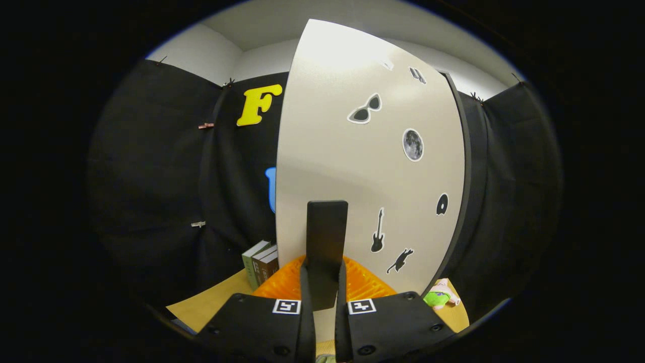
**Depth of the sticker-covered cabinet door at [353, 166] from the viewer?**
6.0 inches

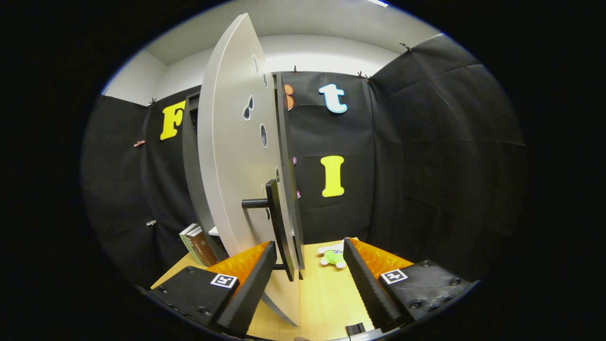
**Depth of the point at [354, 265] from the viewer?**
4.0 inches

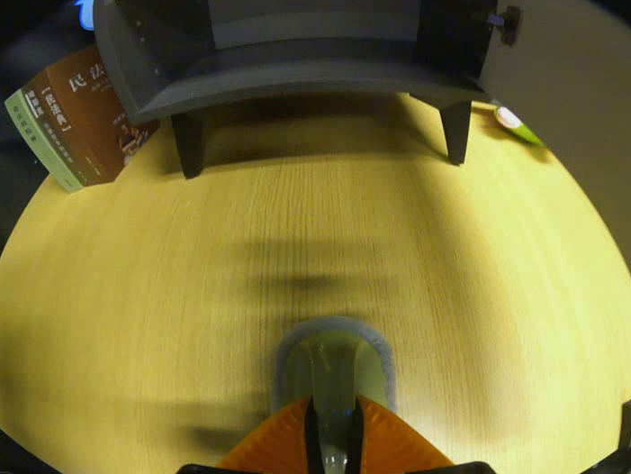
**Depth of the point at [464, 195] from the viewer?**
11.2 inches

